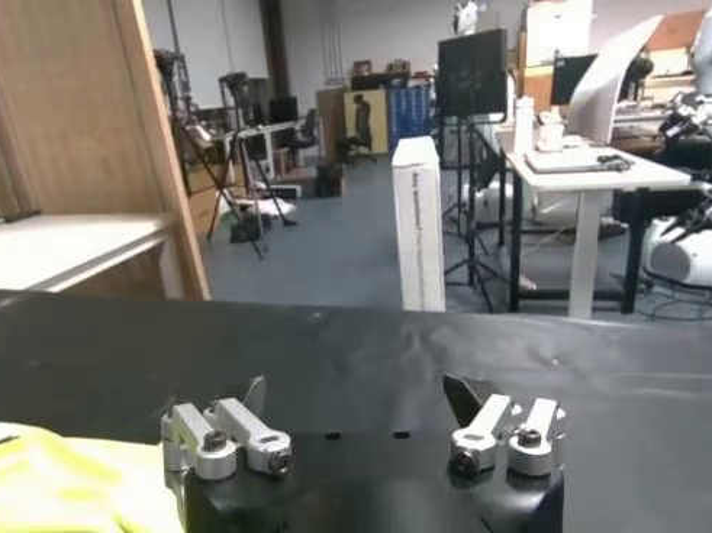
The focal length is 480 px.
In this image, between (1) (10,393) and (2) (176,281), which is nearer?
(1) (10,393)

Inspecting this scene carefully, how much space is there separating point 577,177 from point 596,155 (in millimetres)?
250

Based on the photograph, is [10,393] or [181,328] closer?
[10,393]

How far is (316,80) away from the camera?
243.06 inches

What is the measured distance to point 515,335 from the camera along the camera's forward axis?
0.536m

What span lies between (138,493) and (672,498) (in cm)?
36.6

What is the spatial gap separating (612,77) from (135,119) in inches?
75.28

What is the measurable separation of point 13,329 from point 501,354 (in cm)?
65.6

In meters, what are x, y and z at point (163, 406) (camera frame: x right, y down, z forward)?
(-0.189, 0.137, 0.454)

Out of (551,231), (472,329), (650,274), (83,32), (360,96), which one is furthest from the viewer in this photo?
(360,96)

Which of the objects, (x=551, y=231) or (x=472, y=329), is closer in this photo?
(x=472, y=329)

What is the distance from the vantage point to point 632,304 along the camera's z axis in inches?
87.25

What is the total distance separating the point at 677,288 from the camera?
2.448 meters

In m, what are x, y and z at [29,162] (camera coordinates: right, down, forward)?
(-1.121, -0.356, 1.581)

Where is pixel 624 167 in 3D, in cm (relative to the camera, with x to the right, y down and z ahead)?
(70.6, -26.1, 129.2)

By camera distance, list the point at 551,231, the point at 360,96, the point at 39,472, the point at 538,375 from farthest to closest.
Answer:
the point at 360,96 > the point at 551,231 > the point at 538,375 > the point at 39,472

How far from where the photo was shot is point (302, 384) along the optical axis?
47.6 cm

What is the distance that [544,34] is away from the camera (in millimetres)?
5953

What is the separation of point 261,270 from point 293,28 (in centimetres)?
414.4

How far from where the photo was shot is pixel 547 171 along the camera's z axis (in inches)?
53.40

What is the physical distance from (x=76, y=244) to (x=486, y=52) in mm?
1684

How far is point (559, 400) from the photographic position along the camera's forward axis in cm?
42.5

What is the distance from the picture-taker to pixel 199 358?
538 mm
